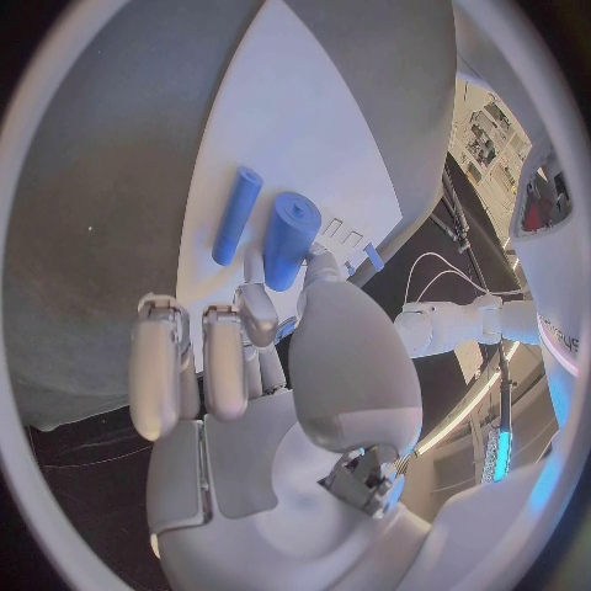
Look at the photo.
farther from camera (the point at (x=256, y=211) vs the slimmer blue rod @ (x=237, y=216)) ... point at (x=256, y=211)
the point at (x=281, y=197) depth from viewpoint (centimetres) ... 10
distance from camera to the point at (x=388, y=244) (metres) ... 0.41
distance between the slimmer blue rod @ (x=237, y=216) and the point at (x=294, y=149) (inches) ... 2
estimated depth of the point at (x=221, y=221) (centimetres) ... 9
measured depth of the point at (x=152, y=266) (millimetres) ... 86
